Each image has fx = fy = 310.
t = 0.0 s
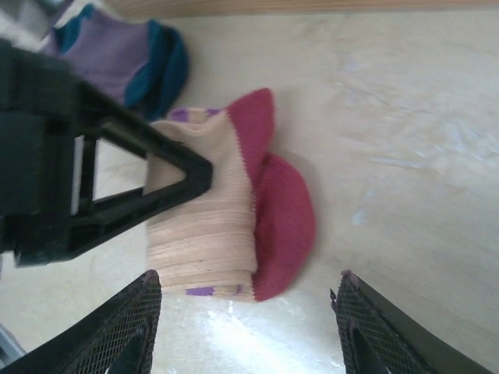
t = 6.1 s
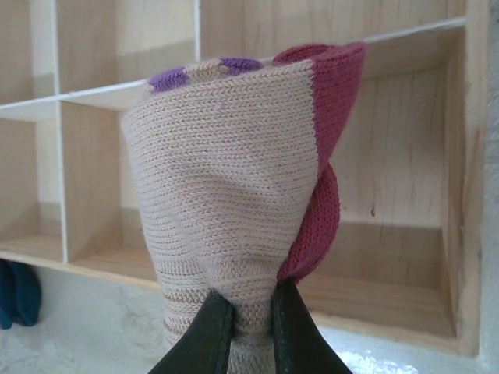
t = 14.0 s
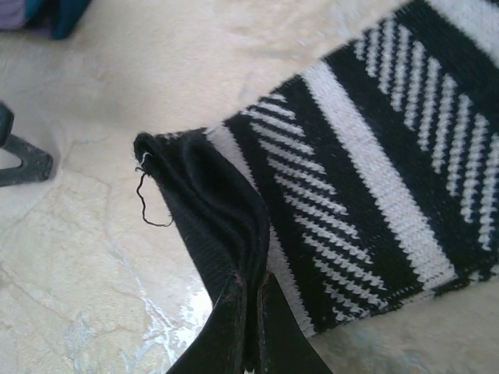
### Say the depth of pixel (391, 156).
About 97 mm.

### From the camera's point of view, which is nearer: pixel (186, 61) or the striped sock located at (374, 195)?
The striped sock located at (374, 195).

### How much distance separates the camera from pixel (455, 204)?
About 87 mm.

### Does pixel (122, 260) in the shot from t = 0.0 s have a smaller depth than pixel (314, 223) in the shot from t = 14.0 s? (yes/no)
No.

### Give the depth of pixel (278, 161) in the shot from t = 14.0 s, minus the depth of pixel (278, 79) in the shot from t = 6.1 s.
38 mm.

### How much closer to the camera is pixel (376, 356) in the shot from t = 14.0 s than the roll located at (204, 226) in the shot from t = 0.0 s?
58 mm.

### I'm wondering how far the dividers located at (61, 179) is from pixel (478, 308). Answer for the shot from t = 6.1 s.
About 226 mm.

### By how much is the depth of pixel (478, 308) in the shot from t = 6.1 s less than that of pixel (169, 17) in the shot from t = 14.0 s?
61 mm.

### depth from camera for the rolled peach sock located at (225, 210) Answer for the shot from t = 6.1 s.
About 74 mm.

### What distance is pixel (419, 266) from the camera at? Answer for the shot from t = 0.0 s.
About 136 mm.

